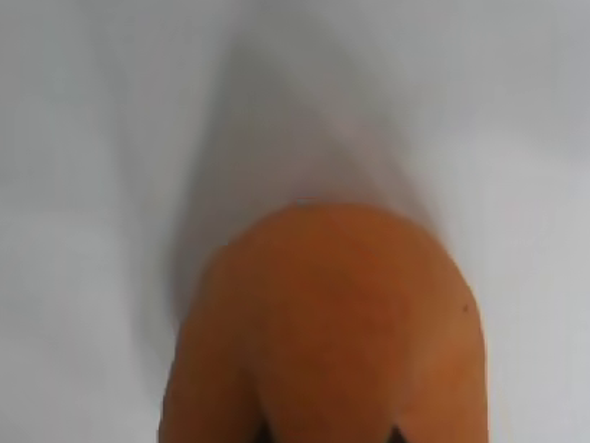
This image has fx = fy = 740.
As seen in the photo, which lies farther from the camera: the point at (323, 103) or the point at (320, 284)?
the point at (323, 103)
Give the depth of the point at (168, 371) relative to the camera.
approximately 6.8 in
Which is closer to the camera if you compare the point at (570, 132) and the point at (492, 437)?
the point at (570, 132)
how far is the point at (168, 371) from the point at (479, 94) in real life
approximately 3.8 in
